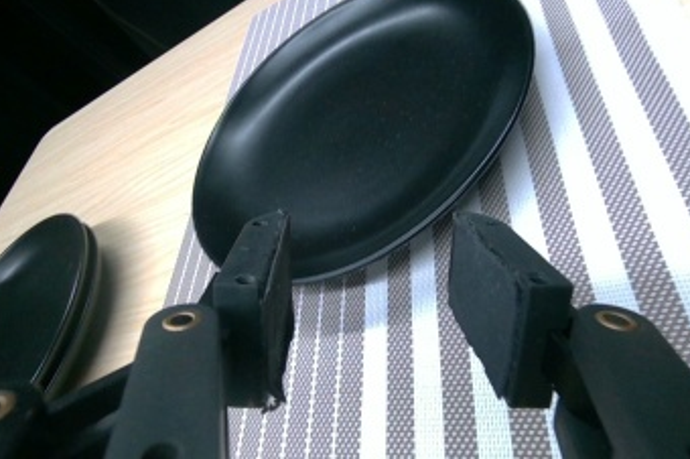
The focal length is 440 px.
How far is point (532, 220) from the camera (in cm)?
18.1
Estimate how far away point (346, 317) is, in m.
0.206
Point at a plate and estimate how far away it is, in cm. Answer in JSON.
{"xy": [360, 128], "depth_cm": 26.7}
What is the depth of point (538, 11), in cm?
23.9
